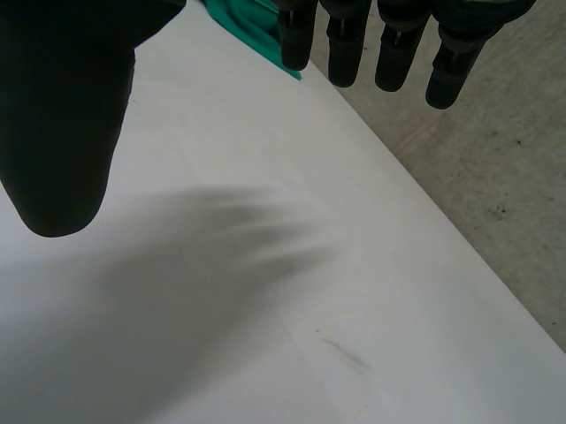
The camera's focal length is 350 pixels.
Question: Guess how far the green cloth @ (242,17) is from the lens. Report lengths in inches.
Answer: Roughly 22.5 inches from the viewpoint.

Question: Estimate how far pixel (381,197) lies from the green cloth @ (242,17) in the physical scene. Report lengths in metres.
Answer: Approximately 0.376 metres.

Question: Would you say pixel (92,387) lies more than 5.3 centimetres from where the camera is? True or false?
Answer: true

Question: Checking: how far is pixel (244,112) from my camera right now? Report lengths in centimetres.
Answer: I'd say 37.1 centimetres.

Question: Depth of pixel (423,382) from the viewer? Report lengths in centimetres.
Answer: 25.0 centimetres from the camera.

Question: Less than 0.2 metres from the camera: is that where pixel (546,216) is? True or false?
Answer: false

